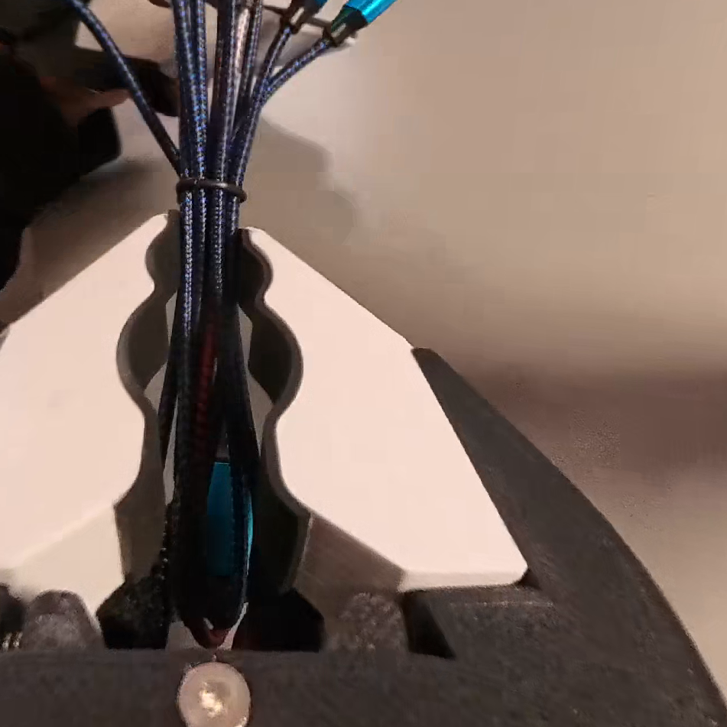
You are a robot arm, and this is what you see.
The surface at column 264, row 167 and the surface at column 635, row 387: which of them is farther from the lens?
The surface at column 264, row 167 is the more distant one.
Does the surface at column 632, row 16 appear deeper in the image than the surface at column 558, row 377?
yes
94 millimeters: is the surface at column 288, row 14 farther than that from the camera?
yes
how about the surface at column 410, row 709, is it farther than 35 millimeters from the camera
yes
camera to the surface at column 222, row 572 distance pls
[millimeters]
131 millimeters, roughly.
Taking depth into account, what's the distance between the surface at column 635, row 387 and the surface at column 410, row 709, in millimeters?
About 170 millimeters apart.
